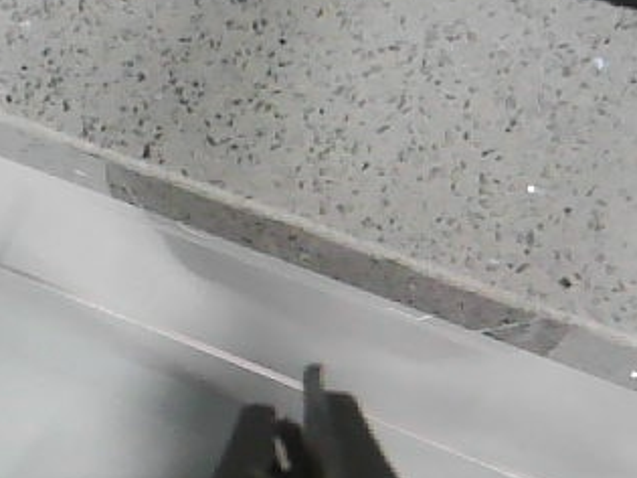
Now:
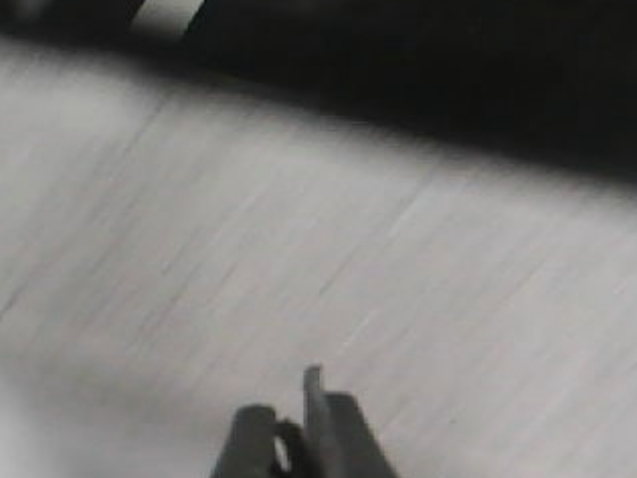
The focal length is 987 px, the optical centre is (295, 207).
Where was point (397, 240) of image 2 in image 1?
[565, 99]
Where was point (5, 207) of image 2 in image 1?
[136, 36]
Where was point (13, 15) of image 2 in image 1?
out of view
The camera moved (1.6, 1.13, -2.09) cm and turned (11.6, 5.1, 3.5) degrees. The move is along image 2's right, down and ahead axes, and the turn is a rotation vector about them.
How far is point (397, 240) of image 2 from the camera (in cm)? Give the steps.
Match in image 1: (565, 99)
Lens distortion: small
Corrected for the turn = (565, 99) rotated by (-11.6, -5.1, -3.5) degrees = (471, 286)
Disparity in x = 471 - 397 = 74 px
Pixels from centre = 471 - 295 = 176 px
Depth = (focal length * move right - pixels from centre * move ahead) / disparity = (987 * 1.6 - 176 * (-2.09)) / 74 = (1579.2 - (-367.84)) / 74 = 1947.04 / 74 = 26.3 cm
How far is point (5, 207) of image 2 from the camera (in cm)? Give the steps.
Match in image 1: (136, 36)
Lens distortion: small
Corrected for the turn = (136, 36) rotated by (-11.6, -5.1, -3.5) degrees = (43, 249)
Disparity in y = 249 - 207 = 42 px
Pixels from centre = 249 - 207 = 42 px
Depth = (focal length * move down - pixels from centre * move ahead) / disparity = (987 * 1.13 - 42 * (-2.09)) / 42 = (1115.31 - (-87.78)) / 42 = 1203.09 / 42 = 28.6 cm
